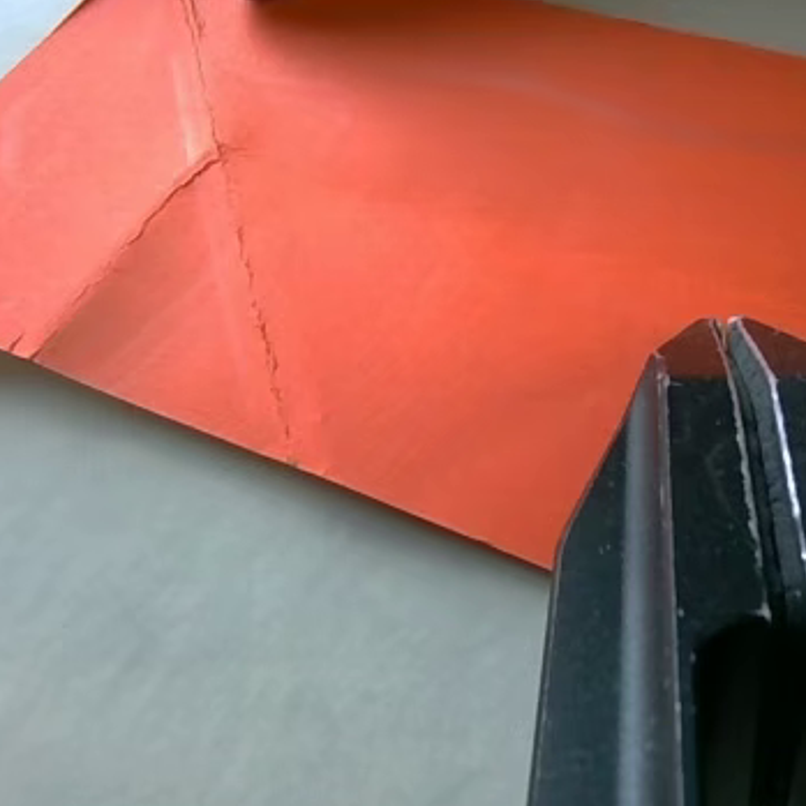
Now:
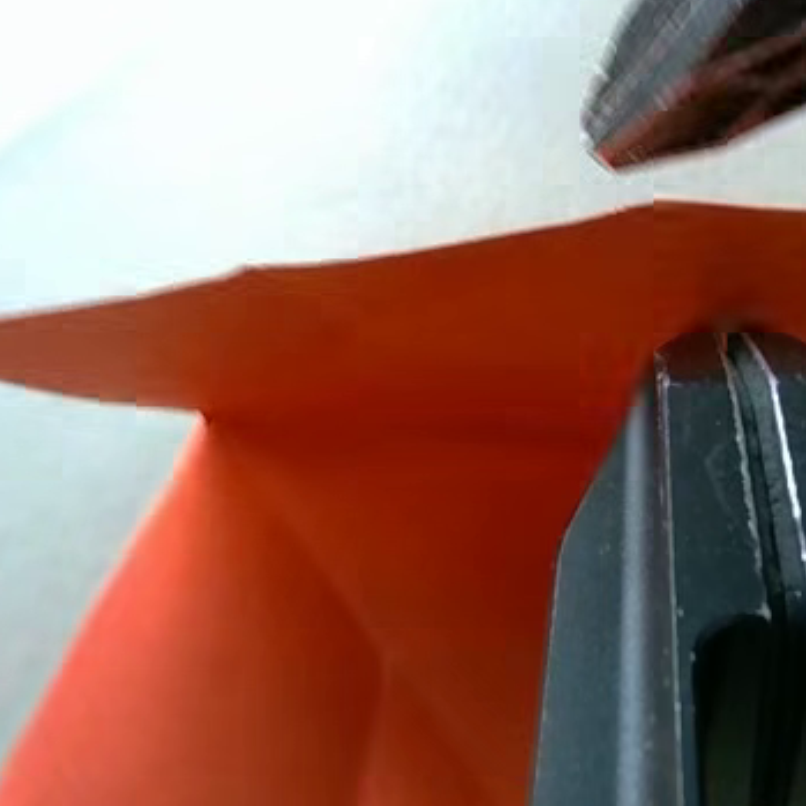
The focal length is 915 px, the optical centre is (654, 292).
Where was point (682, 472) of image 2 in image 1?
on the gripper
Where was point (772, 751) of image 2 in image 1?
on the gripper
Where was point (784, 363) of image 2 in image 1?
on the gripper
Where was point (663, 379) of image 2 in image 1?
on the gripper
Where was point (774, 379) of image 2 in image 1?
on the gripper
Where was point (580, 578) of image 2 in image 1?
on the gripper
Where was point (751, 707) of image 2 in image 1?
on the gripper
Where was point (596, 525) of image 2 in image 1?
on the gripper
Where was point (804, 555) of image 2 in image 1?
on the gripper
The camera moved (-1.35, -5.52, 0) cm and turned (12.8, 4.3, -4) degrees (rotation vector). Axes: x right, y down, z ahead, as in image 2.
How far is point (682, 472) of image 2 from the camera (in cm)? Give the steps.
In image 1: it moves with the camera, so can't triangulate
Estimated depth ≈ 6.5 cm
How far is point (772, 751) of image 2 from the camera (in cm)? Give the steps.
In image 1: it moves with the camera, so can't triangulate
Estimated depth ≈ 6.1 cm
